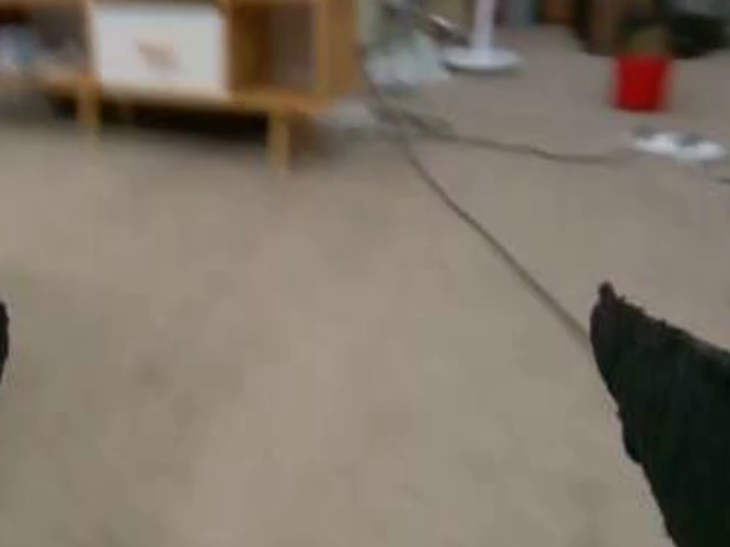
Q1. Estimate the camera's range to the spot at pixel <628, 3>. Give it in metres. Answer in a sentence.
A1. Its depth is about 3.8 metres.

Q2. Estimate the camera's range to the spot at pixel <607, 131>. Give it in metres. Answer in a sentence.
A2. Its depth is about 2.7 metres.

Q3. Estimate the camera's range to the spot at pixel <60, 338>. Give it in metres. Answer in a sentence.
A3. Its depth is about 1.3 metres.

Q4. Estimate the camera's range to the spot at pixel <106, 408>. Give it in metres. Answer in a sentence.
A4. Its depth is about 1.1 metres.

Q5. Estimate the camera's range to the spot at pixel <33, 432>. Give it in metres. Answer in a sentence.
A5. Its depth is about 1.1 metres.

